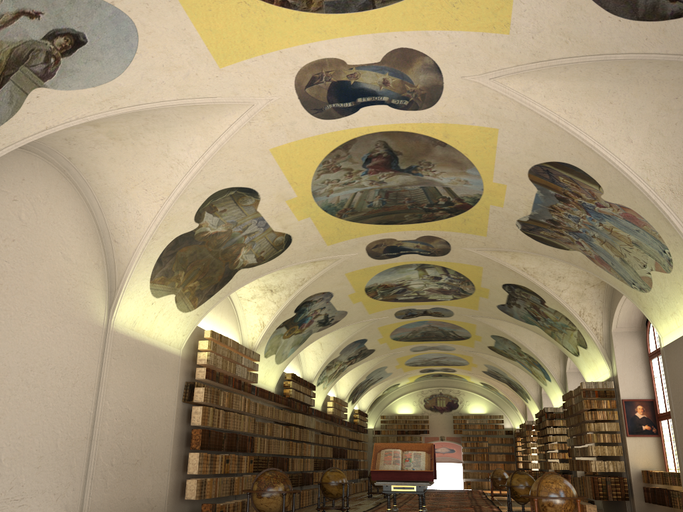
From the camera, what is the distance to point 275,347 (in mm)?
20501

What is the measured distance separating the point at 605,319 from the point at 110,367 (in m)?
13.4

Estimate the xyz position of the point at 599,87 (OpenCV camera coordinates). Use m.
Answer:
(3.88, -2.71, 8.90)

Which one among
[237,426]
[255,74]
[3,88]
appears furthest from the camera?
[237,426]

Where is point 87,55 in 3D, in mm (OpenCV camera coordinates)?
(-3367, -2808, 7824)

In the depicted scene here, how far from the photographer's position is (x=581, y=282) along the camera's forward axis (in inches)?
657

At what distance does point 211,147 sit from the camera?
10596mm

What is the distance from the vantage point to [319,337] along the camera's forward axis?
23229mm

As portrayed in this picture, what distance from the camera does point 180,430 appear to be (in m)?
14.6

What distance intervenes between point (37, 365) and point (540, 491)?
9.50 m

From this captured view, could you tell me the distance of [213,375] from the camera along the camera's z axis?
49.8 ft

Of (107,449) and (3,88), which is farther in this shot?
(107,449)

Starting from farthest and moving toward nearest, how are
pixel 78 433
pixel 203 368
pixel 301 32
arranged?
pixel 203 368, pixel 78 433, pixel 301 32

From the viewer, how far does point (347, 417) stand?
3315cm

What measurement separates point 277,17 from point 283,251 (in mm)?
7902

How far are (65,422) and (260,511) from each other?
453cm

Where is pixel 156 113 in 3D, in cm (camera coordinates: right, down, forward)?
(-298, -250, 953)

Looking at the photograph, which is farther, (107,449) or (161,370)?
(161,370)

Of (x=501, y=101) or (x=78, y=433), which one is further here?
(x=78, y=433)

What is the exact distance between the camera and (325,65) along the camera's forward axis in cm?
927

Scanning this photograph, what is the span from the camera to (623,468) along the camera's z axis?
15.9m

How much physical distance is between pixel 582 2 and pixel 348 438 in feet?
99.4

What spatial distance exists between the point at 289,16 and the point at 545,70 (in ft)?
12.4
